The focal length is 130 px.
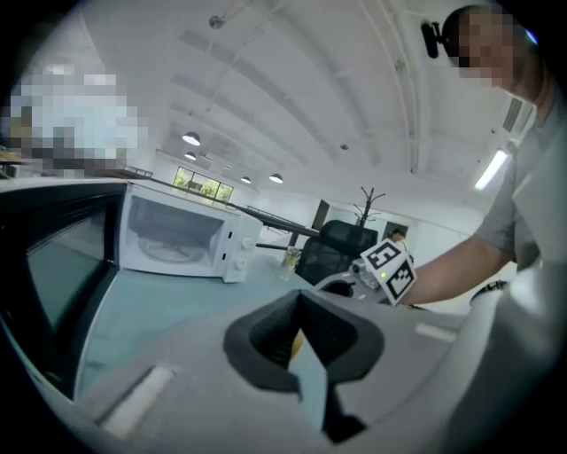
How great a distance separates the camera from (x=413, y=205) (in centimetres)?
302.2

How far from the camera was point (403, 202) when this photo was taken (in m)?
3.208

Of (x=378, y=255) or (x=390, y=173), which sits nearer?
(x=378, y=255)

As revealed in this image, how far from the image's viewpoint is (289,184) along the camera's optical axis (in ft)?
19.038

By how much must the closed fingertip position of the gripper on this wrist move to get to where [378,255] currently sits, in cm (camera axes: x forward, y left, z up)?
(9.6, -14.4, -0.2)

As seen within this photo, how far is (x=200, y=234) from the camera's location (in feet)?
1.801

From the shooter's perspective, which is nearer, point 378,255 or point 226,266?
point 378,255

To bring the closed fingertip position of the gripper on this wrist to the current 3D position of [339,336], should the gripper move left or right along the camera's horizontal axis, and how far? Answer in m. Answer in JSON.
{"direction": "right", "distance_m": 0.020}

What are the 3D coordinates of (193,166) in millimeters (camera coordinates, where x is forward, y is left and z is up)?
(5097, 4551, 2696)

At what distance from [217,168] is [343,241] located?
6648 mm

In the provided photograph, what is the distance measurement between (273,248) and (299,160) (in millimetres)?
4845

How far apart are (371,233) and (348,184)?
4.107 meters

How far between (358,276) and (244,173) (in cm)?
702.6

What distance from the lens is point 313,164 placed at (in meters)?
5.337

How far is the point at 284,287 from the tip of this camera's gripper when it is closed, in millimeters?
548

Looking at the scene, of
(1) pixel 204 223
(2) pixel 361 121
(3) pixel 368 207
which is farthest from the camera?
(2) pixel 361 121

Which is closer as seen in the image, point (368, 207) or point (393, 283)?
point (393, 283)

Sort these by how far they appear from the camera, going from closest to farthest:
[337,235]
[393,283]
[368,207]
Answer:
[393,283]
[337,235]
[368,207]

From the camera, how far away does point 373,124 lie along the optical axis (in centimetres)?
247.8

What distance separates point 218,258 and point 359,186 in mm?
4649

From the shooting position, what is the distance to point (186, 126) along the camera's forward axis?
11.933ft

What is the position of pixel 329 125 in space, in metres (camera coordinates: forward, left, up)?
(3.129, -1.034, 2.735)

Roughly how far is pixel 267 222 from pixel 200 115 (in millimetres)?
5091

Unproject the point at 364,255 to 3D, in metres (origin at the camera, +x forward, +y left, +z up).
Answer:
(0.236, -0.141, -0.061)

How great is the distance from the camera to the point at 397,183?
3361 mm

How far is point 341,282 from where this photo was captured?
239 millimetres

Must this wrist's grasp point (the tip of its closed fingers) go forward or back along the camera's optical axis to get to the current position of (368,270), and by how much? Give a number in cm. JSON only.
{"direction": "forward", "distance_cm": 10.4}
